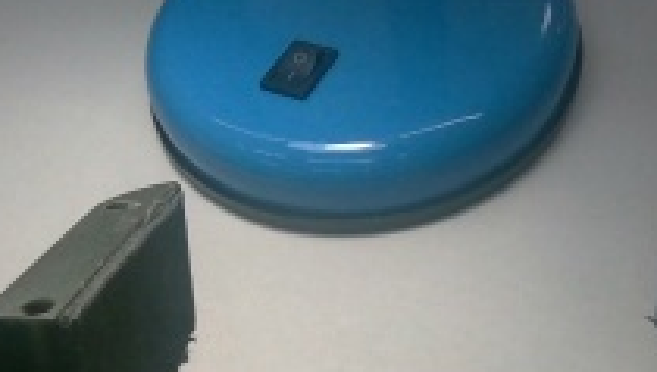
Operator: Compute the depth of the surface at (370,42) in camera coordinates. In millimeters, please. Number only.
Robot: 205
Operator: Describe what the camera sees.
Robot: A glossy blue rounded object with a small black rocker switch sits on a plain pale surface. A dark grey gripper finger with holes in it reaches in from the lower left.
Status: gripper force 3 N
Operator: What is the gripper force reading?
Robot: 3 N
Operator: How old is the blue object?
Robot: The photo can't show how old it is.
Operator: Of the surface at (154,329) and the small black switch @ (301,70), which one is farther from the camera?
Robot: small black switch @ (301,70)
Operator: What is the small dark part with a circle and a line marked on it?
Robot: It is a black rocker power switch.
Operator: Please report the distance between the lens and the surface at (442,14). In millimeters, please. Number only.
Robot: 208
